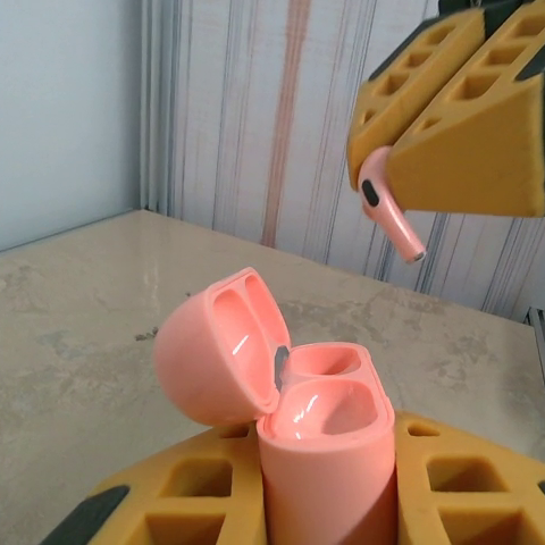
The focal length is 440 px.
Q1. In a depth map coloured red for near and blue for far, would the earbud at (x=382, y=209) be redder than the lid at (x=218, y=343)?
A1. no

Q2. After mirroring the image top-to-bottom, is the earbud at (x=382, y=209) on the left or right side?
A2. right

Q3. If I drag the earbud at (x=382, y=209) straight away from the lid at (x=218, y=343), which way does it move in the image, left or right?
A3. right

